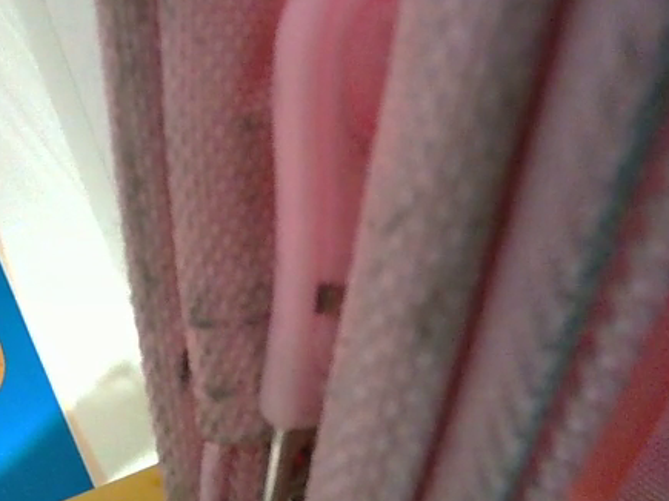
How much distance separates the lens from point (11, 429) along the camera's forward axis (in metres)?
0.591

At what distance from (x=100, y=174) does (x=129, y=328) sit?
0.175 meters

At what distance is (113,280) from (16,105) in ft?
0.696

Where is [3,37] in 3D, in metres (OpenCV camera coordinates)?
(-0.346, -0.224, 0.601)

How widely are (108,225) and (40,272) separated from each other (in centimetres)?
8.9

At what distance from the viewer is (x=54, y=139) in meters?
0.626

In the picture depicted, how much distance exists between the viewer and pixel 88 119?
618 mm

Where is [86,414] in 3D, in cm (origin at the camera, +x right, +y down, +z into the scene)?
(-27.1, 18.0, 63.4)

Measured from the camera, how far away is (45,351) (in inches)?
24.15

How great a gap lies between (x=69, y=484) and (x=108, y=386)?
112mm

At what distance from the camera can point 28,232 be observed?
60.9 centimetres

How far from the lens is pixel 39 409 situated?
23.91 inches

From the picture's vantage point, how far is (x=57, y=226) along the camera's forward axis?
0.625m

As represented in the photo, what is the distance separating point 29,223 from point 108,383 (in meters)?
0.194

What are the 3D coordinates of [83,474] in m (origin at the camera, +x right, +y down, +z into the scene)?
(-0.274, 0.245, 0.630)

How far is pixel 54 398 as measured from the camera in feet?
2.023

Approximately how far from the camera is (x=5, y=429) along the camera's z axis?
1.930 ft
